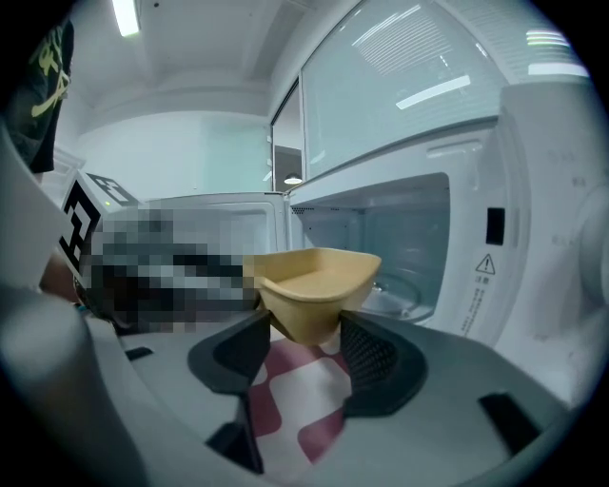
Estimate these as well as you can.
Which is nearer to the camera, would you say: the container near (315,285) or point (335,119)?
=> Closer: the container near (315,285)
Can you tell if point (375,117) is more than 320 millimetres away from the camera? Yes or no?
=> yes
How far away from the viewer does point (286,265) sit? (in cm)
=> It's roughly 16.6 centimetres from the lens.
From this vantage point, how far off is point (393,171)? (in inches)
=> It's about 4.4 inches away.
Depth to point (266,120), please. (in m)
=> Around 1.737 metres.
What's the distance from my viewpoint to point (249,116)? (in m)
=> I'd say 1.625 metres.
